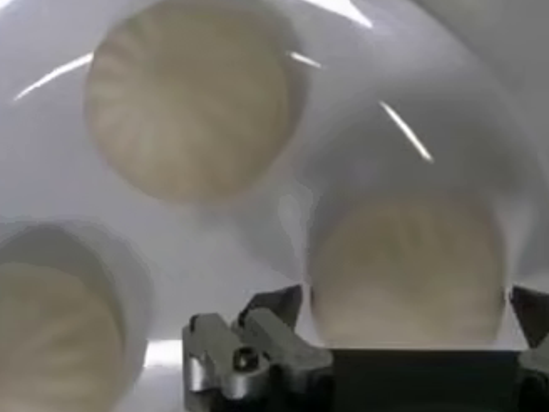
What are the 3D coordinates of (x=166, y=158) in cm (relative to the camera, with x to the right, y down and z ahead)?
(-4.2, -2.0, 23.2)

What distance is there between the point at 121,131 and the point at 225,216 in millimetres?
54

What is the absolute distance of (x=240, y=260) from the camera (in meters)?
0.247

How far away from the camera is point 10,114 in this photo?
0.813 feet

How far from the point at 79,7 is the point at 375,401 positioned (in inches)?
7.55

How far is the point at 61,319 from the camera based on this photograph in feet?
0.774

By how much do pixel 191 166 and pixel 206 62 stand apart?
1.66 inches

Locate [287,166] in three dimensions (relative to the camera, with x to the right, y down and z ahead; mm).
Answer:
(6, -17, 244)

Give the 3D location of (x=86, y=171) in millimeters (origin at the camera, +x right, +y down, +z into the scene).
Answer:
(-78, -15, 251)

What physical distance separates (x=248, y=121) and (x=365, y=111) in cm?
5.1

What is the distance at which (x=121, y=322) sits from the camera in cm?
25.2

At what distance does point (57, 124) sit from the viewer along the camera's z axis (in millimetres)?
249

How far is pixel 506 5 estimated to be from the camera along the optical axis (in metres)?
0.237

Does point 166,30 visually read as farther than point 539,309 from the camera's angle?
Yes

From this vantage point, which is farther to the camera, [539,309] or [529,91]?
[529,91]

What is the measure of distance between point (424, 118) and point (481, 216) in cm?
5.0

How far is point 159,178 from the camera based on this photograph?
23.6 centimetres

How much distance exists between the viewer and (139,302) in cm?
25.1

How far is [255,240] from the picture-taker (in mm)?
246

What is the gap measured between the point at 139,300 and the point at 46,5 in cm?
12.6
